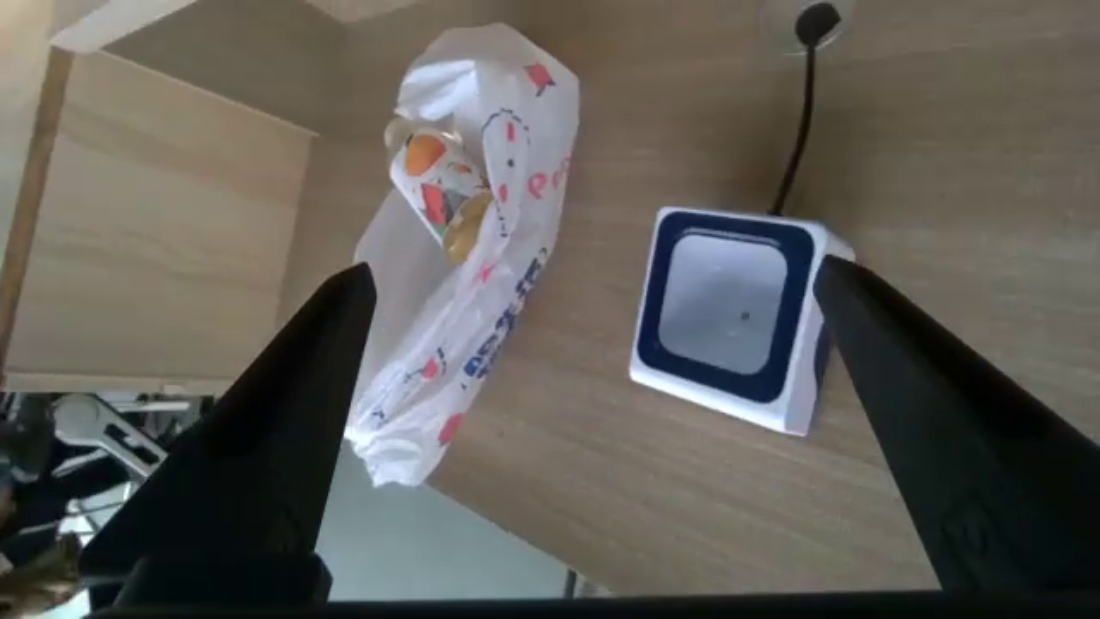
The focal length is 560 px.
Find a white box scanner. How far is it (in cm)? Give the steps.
Location: (731, 337)
Endpoints: (713, 407), (760, 217)
Size in the image = sqrt((760 - 713)^2 + (407 - 217)^2) = 196 px
Real size: about 9.8 cm
Distance from the camera = focal length * real size / size in the image = 560 * 9.8 / 196 = 28.0 cm
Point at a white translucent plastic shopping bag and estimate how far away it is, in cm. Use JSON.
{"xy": [487, 85], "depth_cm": 34.6}
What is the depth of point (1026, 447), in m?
0.07
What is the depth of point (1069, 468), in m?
0.07
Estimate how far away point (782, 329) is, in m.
0.27
